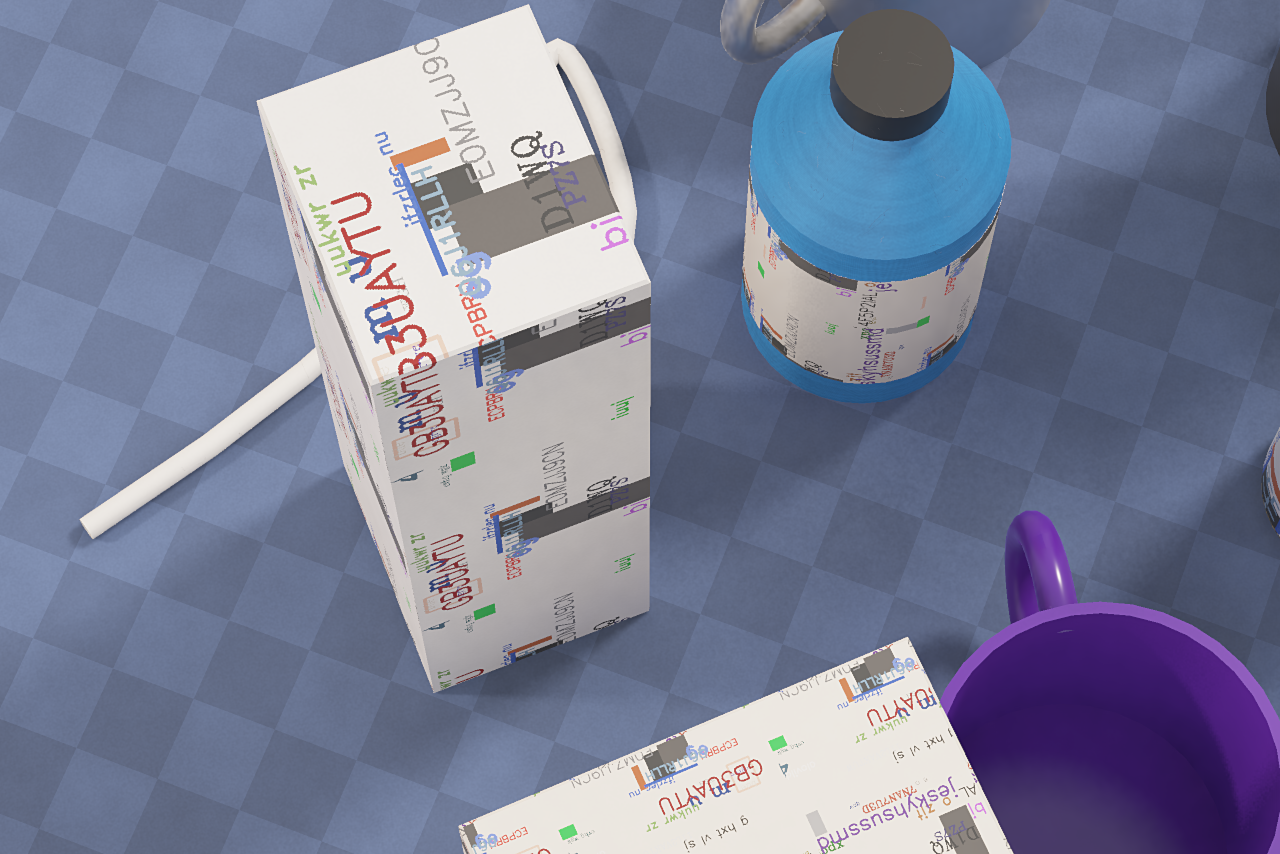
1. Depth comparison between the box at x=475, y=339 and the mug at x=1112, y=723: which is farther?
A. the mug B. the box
A. the mug
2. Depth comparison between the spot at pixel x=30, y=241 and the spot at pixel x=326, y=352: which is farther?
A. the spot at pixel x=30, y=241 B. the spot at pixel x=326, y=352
A. the spot at pixel x=30, y=241
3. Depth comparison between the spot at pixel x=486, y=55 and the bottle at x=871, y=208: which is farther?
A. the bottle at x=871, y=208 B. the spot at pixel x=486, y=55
A. the bottle at x=871, y=208
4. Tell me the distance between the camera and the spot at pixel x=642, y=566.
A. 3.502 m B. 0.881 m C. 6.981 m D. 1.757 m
B. 0.881 m
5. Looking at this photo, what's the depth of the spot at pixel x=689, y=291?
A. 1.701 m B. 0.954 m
B. 0.954 m
